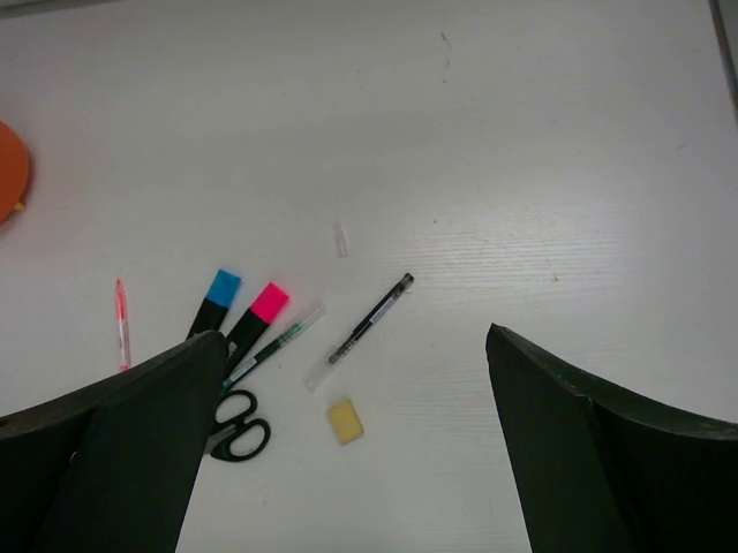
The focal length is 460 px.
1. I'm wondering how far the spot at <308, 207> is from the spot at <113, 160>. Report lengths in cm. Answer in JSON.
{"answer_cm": 24.2}
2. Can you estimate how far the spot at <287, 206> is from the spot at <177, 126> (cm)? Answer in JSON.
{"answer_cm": 17.1}
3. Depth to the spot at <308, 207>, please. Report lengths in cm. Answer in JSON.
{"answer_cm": 46.8}
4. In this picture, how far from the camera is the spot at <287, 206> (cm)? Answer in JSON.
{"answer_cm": 47.2}
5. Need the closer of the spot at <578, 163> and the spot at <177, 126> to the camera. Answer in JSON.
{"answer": "spot at <578, 163>"}
